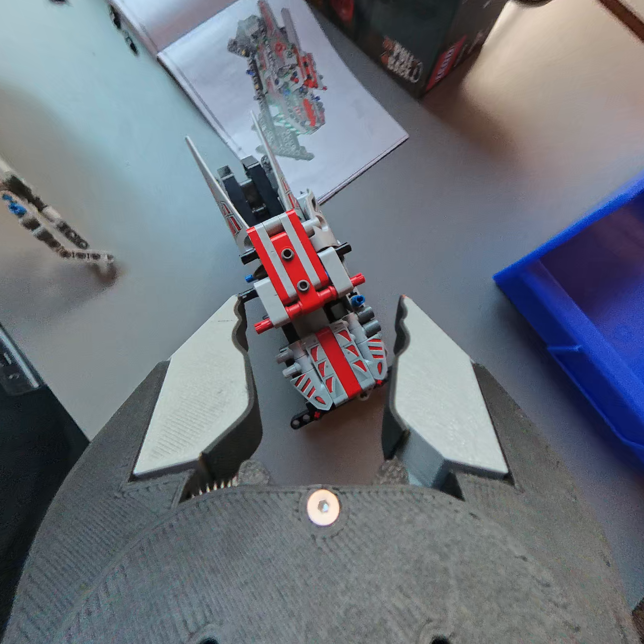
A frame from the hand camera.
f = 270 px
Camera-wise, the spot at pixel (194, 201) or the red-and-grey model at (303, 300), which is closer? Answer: The red-and-grey model at (303, 300)
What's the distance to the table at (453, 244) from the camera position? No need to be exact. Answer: Roughly 223 mm
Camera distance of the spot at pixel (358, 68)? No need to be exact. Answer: Roughly 240 mm
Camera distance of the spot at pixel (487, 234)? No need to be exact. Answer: Roughly 224 mm
